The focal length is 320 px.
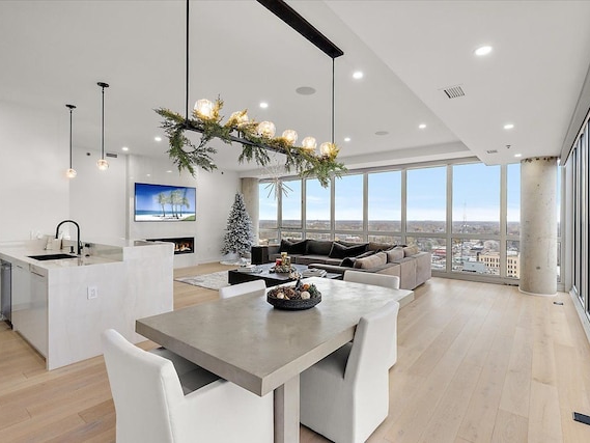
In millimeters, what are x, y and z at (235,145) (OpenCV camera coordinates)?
(-1199, -1542, 6602)

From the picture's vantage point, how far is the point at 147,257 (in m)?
3.65

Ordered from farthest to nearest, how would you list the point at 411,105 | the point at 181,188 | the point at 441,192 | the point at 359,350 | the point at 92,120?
the point at 181,188 > the point at 441,192 > the point at 92,120 > the point at 411,105 > the point at 359,350

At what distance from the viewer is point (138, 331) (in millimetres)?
1871

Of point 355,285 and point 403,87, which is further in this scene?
point 403,87

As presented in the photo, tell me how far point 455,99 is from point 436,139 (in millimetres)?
3171

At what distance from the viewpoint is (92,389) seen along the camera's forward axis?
2641 mm

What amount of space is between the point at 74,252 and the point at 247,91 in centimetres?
298

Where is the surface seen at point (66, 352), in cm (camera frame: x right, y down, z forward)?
(-212, 121, 305)

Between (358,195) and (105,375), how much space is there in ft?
23.5

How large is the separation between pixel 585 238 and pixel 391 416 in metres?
3.94

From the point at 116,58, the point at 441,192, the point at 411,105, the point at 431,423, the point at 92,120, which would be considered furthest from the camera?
the point at 441,192

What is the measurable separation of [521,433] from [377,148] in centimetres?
575

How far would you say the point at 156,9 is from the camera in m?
2.42

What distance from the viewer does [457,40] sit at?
7.09 feet

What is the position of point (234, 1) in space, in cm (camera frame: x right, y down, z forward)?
(-42, -155, 229)

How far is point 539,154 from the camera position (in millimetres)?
5623

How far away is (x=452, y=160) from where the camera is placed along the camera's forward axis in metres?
7.24

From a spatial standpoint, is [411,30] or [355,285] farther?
[355,285]

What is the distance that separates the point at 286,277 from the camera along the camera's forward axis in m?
5.07

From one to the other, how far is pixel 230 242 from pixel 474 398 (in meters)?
7.83

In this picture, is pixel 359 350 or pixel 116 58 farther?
pixel 116 58

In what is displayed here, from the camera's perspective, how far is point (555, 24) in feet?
6.48
